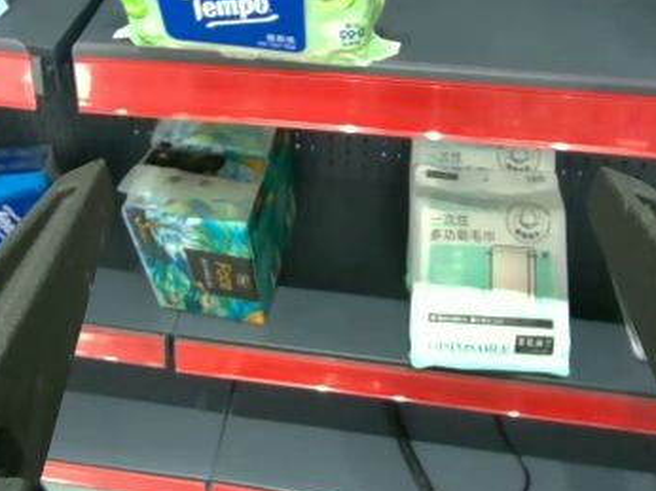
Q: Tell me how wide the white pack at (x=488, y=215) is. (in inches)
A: My estimate is 6.4 in.
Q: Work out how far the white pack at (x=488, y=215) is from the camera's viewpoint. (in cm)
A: Roughly 69.3 cm from the viewpoint.
